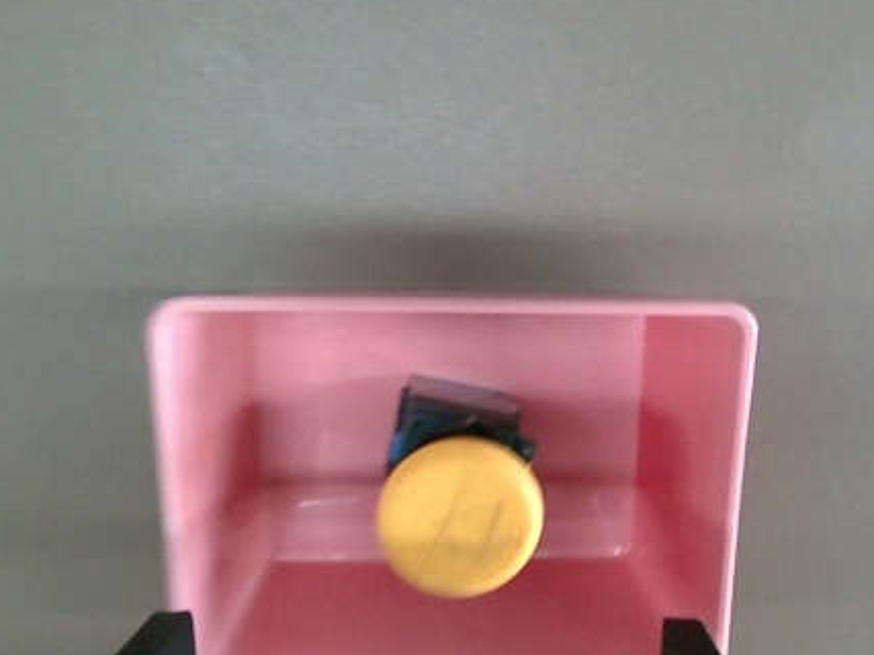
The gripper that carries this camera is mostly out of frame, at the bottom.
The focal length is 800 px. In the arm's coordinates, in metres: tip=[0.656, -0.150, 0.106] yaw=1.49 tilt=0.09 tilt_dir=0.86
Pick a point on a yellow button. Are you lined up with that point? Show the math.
Yellow button: pixel (463, 516)
Going straight down, the gripper lands at: (434, 588)
Gap right in the image ≈ 0.008 m
Gap up in the image ≈ 0.018 m
Image right, in the arm's axes = (cos(yaw), sin(yaw)) = (cos(1.49), sin(1.49)) = (0.081, 0.997)
Image up, in the arm's axes = (-sin(yaw), cos(yaw)) = (-0.997, 0.081)
Move = gap right × image right + gap up × image up = 0.008 × (0.081, 0.997) + 0.018 × (-0.997, 0.081) = (-0.017, 0.009) m
Goal = tip + move = (0.656, -0.150) + (-0.017, 0.009) = (0.639, -0.141) m
Distance to move = √((-0.017)² + 0.009²) = 0.019 m
Lined up (within 0.02 m)? 0.019 < 0.02, so yes
